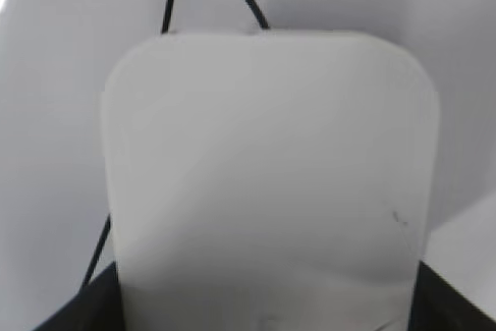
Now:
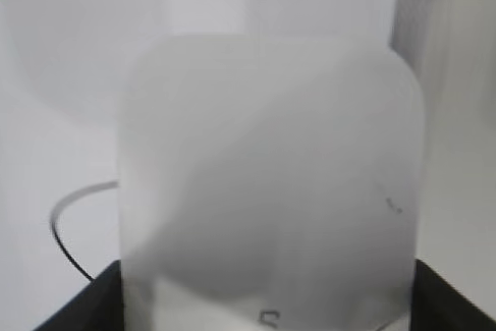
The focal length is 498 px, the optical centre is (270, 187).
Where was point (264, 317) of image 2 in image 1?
moved
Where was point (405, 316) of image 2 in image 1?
on the gripper
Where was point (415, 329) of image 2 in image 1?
on the gripper
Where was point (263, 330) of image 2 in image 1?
moved
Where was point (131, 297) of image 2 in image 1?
on the gripper
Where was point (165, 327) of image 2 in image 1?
moved
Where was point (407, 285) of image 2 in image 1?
on the gripper
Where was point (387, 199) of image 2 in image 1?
moved
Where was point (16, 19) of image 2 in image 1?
out of view
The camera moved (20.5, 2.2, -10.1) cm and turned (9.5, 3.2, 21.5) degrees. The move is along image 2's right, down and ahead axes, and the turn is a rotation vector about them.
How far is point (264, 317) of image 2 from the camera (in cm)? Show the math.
Same point in image 1: it moved, so can't triangulate
Estimated depth ≈ 10.9 cm
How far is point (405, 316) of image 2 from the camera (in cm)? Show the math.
Same point in image 1: it moves with the camera, so can't triangulate
Estimated depth ≈ 10.6 cm
